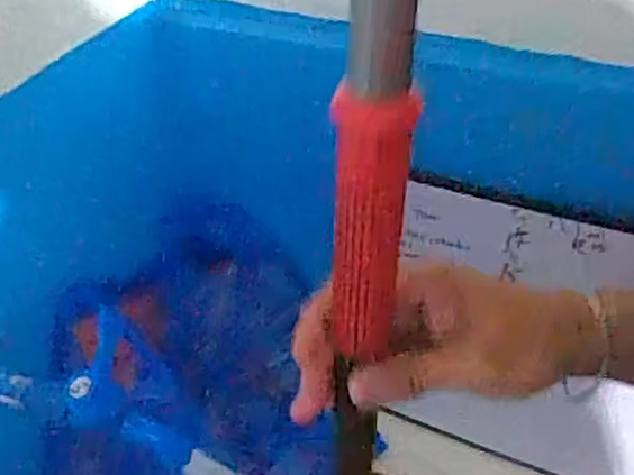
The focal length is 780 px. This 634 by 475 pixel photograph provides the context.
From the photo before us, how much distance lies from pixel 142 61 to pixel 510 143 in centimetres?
31.0

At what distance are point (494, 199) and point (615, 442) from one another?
0.973ft

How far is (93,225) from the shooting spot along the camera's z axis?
689 mm

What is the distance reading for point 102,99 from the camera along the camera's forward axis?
65.8 centimetres

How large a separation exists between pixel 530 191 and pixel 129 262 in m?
0.359

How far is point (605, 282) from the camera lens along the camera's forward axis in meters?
0.641

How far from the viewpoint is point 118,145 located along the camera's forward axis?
686 mm

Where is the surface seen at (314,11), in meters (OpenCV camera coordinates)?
(-0.003, -0.187, 0.680)

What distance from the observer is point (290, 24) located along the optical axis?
27.12 inches

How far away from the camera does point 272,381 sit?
0.789m

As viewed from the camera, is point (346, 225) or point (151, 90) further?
point (151, 90)

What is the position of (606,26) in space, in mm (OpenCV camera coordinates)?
(243, -174, 681)

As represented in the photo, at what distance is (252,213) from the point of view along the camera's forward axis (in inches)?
30.48

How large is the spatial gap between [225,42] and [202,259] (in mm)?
205

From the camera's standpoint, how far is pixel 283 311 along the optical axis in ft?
2.628

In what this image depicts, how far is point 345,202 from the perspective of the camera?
35.2cm

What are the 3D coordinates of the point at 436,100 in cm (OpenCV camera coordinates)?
(9.7, -10.9, 65.3)

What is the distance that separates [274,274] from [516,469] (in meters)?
0.319

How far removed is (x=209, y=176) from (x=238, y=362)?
187 mm
